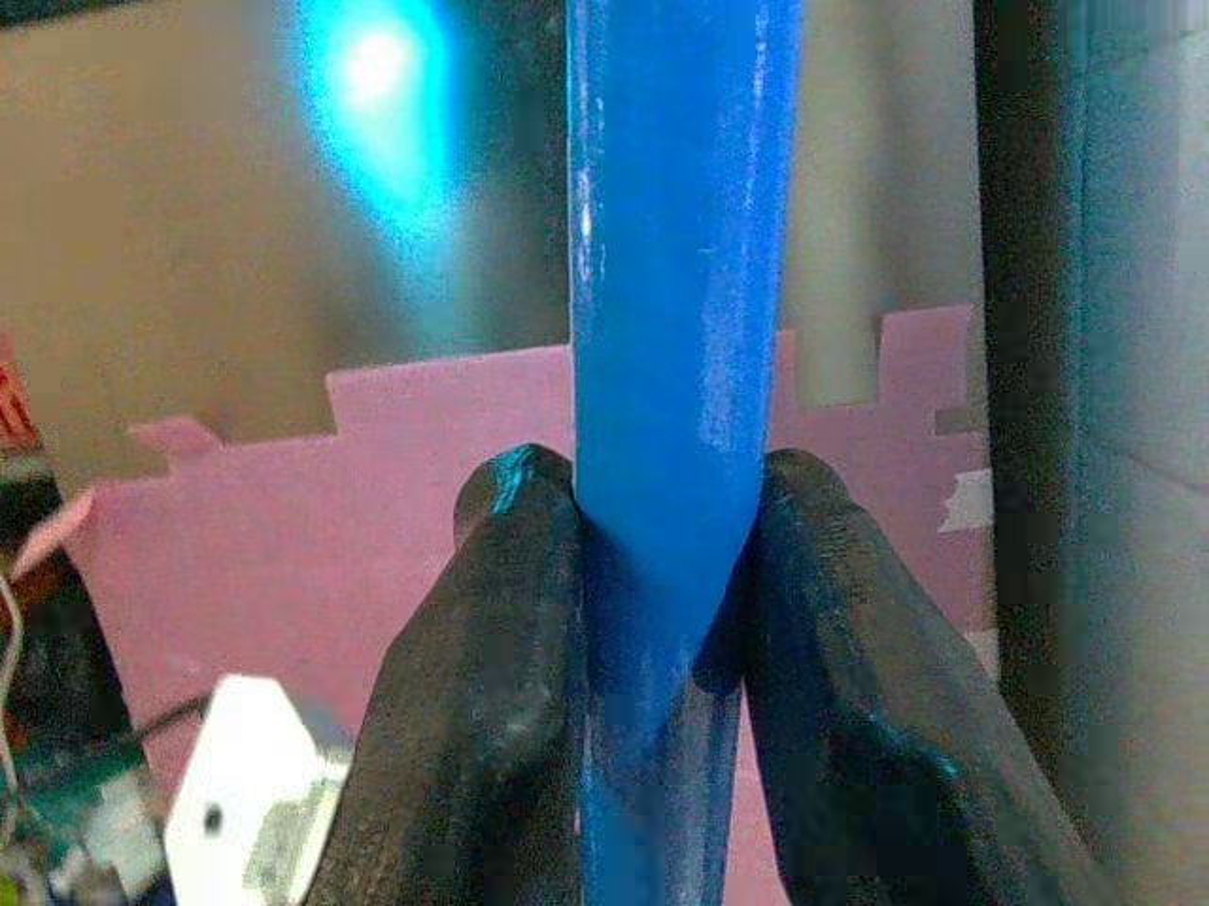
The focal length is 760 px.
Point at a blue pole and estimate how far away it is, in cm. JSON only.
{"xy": [682, 83], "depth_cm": 6.6}
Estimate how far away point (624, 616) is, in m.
0.08
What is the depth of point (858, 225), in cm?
38.8
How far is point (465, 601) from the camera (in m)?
0.07
